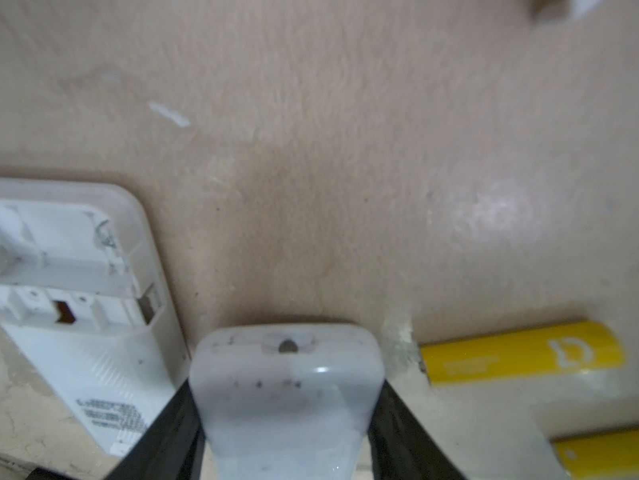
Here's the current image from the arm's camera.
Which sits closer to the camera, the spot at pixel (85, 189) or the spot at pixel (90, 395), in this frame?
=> It's the spot at pixel (85, 189).
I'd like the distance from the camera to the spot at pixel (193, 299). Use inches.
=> Depth: 3.3 inches.
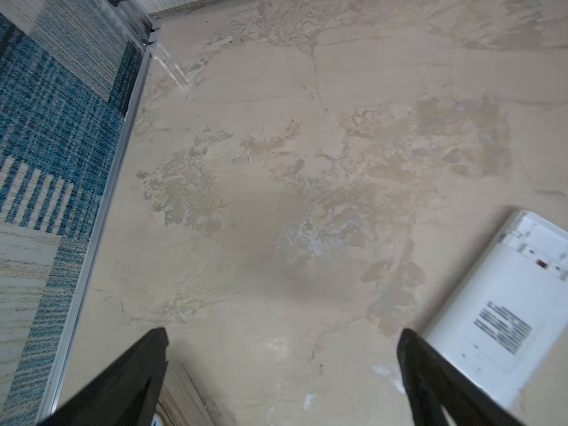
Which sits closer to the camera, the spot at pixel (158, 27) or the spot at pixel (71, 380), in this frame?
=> It's the spot at pixel (71, 380).
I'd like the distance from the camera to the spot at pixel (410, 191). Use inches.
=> Depth: 8.5 inches.
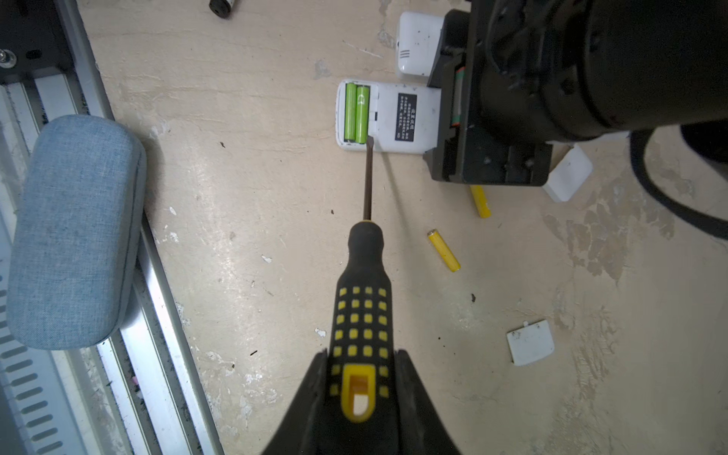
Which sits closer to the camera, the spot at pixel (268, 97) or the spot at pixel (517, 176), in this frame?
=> It's the spot at pixel (517, 176).
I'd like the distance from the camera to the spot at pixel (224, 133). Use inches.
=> Depth: 8.8 inches.
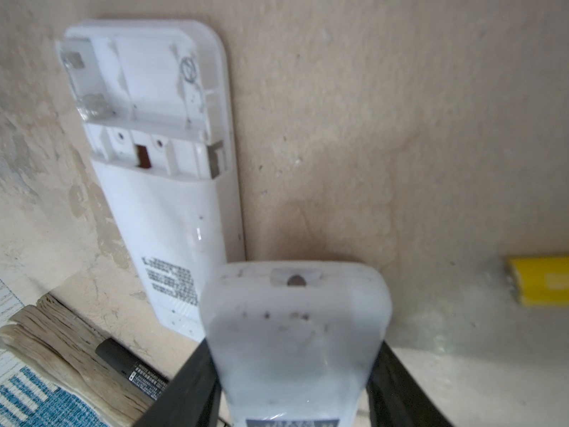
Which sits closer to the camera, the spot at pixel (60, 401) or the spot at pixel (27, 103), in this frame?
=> It's the spot at pixel (27, 103).
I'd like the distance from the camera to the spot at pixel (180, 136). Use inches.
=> Depth: 2.8 inches.
